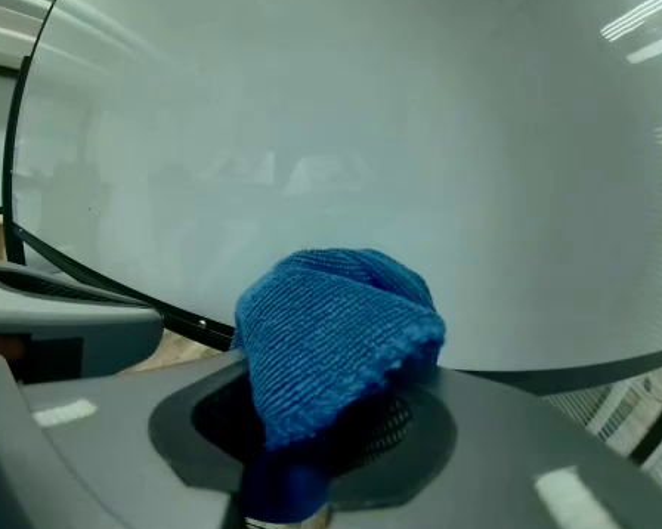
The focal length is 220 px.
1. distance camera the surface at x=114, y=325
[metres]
approximately 0.077 metres
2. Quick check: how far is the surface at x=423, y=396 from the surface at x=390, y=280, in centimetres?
approximately 4.2 centimetres
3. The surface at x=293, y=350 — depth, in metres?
approximately 0.066 metres
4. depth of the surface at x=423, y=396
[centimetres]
approximately 6.2 centimetres
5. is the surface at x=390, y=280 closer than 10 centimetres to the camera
yes
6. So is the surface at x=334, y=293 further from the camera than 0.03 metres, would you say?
yes
